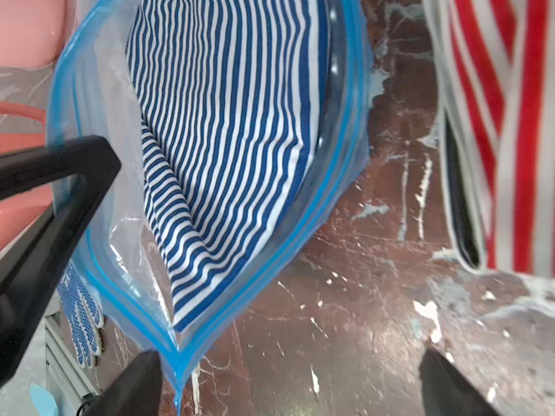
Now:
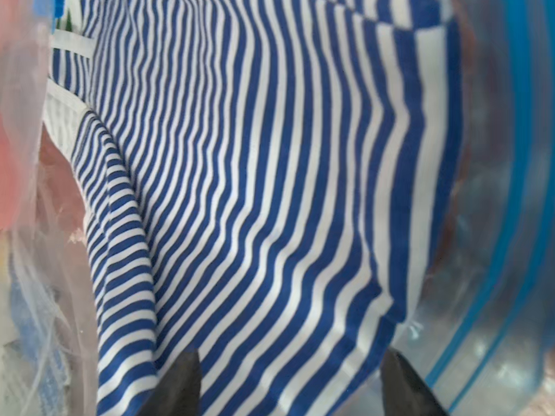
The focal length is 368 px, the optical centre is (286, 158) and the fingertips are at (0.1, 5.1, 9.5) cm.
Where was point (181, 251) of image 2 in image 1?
[191, 167]
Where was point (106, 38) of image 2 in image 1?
[130, 39]
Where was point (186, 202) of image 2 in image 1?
[189, 135]
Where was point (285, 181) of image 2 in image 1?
[248, 99]
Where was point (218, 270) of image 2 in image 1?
[215, 170]
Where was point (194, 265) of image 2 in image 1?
[201, 173]
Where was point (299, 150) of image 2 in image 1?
[255, 76]
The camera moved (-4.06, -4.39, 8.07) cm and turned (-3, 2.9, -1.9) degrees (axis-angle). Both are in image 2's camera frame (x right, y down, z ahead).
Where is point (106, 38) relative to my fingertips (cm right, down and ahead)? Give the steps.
Match in image 1: (130, 39)
Lens distortion: small, but non-square pixels can throw off triangulation
Estimated depth ~ 23.5 cm
Right of the camera ~ -11.5 cm
Down from the camera ~ -7.2 cm
Offset = (right, down, depth) - fingertips = (-11.5, -7.2, 23.5) - (0.1, 5.1, 9.5) = (-11.6, -12.3, 14.0) cm
Between the fingers? no
